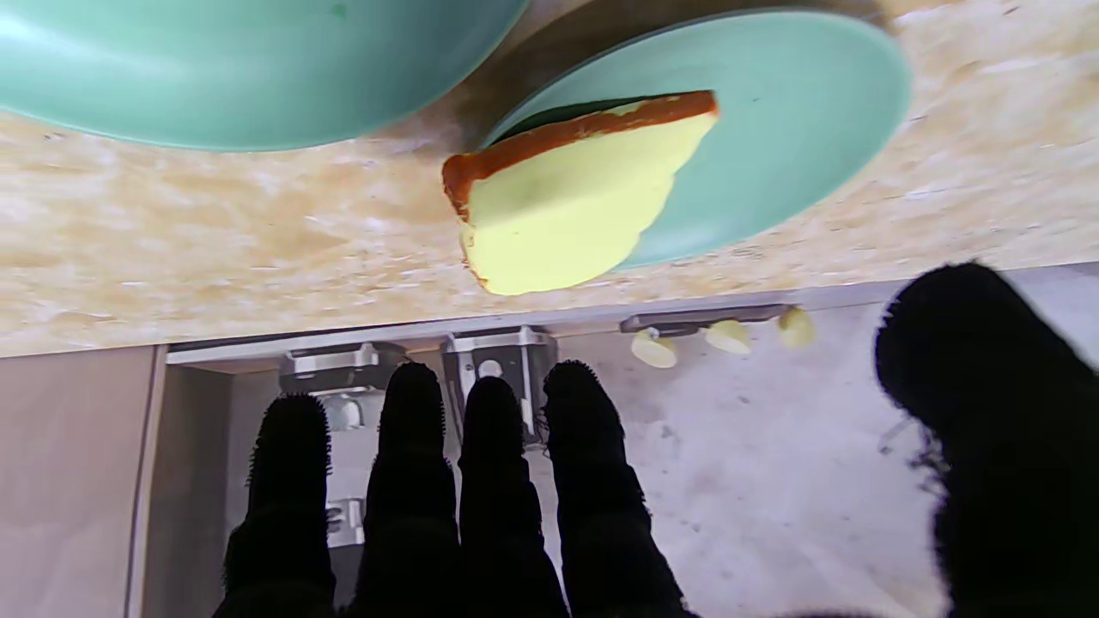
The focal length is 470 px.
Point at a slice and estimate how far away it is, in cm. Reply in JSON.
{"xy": [567, 207], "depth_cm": 20.8}
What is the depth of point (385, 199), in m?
0.23
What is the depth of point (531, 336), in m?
0.44
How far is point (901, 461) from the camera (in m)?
0.47
